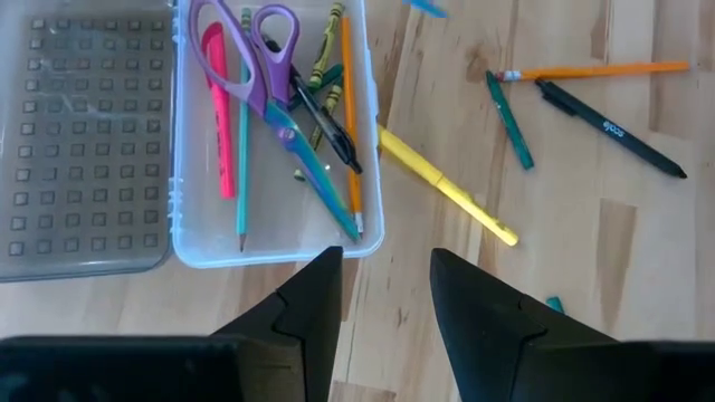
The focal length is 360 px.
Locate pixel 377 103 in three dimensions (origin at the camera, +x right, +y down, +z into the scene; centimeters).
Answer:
(1.3, -7.9, 28.2)

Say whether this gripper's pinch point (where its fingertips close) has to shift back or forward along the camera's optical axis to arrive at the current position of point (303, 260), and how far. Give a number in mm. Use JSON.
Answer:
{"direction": "forward", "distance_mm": 149}

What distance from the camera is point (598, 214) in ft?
0.935

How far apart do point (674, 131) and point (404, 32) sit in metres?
0.245

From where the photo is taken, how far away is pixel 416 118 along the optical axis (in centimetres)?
28.8

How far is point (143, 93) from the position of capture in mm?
271

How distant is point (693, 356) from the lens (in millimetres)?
35

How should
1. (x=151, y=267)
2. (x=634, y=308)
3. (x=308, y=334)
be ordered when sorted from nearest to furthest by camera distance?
(x=308, y=334) < (x=151, y=267) < (x=634, y=308)

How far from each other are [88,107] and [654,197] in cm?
44.7

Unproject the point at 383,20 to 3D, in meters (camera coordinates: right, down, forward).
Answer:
(0.020, -0.155, 0.304)

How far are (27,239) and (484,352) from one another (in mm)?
303

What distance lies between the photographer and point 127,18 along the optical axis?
28.3 centimetres

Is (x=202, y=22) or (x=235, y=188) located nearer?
(x=235, y=188)

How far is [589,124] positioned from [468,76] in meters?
0.109

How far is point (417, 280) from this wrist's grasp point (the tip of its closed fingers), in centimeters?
16.1

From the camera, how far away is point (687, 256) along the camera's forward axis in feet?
0.933

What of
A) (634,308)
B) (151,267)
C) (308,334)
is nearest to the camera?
(308,334)

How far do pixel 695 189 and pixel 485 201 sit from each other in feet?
0.598

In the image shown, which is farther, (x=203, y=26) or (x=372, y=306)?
(x=203, y=26)

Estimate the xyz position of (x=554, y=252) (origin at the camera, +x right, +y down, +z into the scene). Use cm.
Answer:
(14.9, 3.8, 27.6)

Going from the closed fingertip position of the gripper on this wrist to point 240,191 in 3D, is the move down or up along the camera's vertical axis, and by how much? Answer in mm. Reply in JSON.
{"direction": "up", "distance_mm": 28}

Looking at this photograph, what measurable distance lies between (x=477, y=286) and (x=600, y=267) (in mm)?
256

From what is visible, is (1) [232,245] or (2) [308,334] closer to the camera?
(2) [308,334]

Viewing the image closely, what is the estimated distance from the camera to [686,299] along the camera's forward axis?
27.7cm

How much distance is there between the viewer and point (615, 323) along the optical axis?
26.9cm

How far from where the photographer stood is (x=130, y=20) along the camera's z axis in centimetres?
28.3

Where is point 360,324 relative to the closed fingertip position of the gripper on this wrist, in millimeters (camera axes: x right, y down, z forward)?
(-10, 66, 144)
